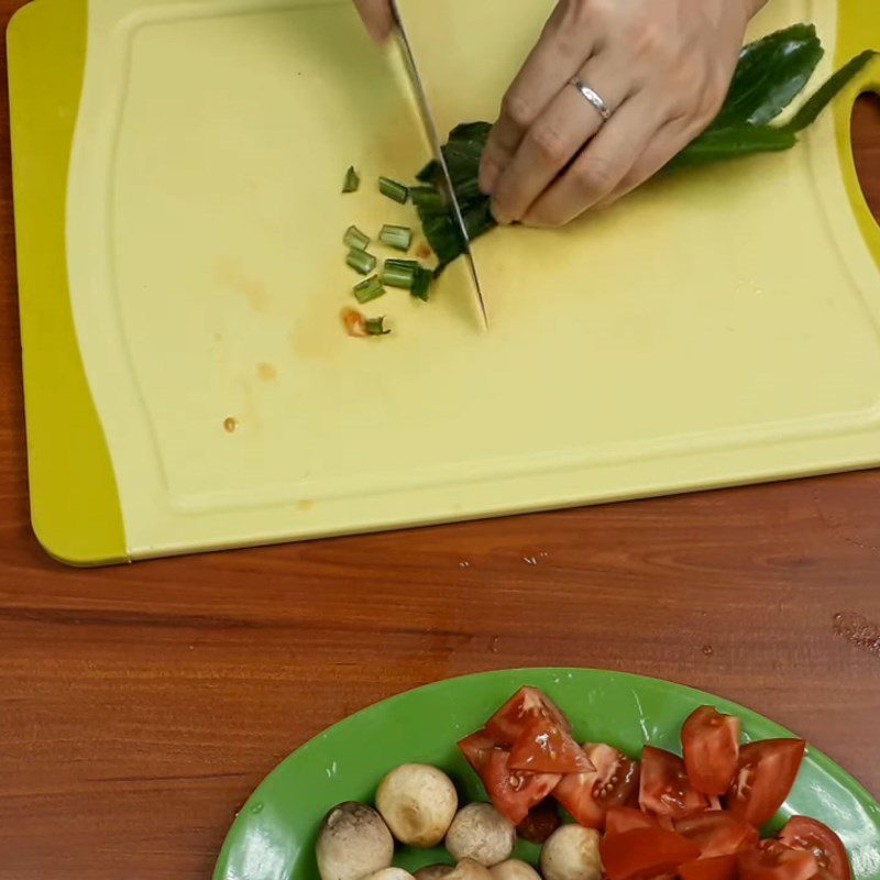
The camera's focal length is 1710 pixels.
Operator: How about the white mushroom at pixel (417, 804), does it exceed 3 inches across?
Robot: no
